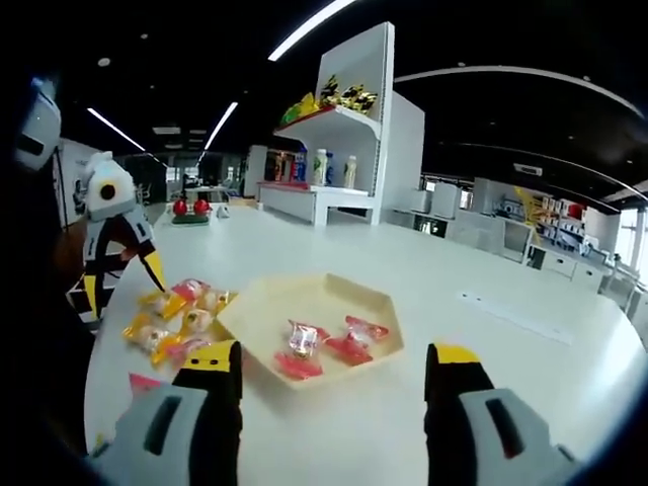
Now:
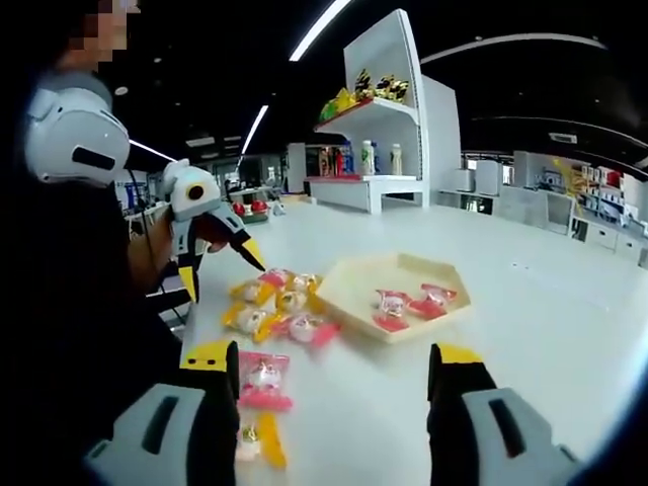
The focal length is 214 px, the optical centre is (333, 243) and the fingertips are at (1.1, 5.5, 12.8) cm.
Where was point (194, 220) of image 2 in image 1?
[107, 222]
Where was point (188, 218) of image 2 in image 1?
[103, 218]
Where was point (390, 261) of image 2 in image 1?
[317, 283]
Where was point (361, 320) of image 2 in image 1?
[258, 358]
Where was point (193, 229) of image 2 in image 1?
[104, 232]
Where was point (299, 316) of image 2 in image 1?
[198, 341]
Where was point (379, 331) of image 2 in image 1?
[277, 377]
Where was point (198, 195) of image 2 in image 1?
[110, 196]
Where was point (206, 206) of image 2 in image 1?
[118, 207]
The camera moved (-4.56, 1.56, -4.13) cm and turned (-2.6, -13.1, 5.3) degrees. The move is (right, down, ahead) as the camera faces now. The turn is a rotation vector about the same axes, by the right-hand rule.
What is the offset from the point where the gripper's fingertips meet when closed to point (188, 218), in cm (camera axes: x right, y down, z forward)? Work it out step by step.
Match in image 1: (103, 218)
Lens distortion: large, but it mostly cancels out here
With the camera's turn undone = (103, 218) rotated by (2.6, 13.1, -5.3) degrees = (187, 229)
Shift in y = 229 - 218 = 11 px
Pixels from centre = 229 - 243 = -14 px
Depth = (focal length * move down - pixels from centre * move ahead) / shift = (214 * 1.56 - (-14) * (-4.13)) / 11 = (333.84 - 57.82) / 11 = 276.02 / 11 = 25.1 cm
Right of the camera: about -20.4 cm
Down from the camera: about -3.6 cm
Offset = (right, down, depth) - fingertips = (-20.4, -3.6, 25.1) - (1.1, 5.5, 12.8) = (-21.5, -9.1, 12.3) cm
Between the fingers? no
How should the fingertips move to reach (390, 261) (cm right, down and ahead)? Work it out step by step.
Match in image 1: (317, 283)
Lens distortion: too large to triangulate
Depth: about 37.4 cm
Right of the camera: about 10.2 cm
Down from the camera: about 3.2 cm
Offset = (right, down, depth) - fingertips = (10.2, 3.2, 37.4) - (1.1, 5.5, 12.8) = (9.1, -2.3, 24.6) cm
Between the fingers? no
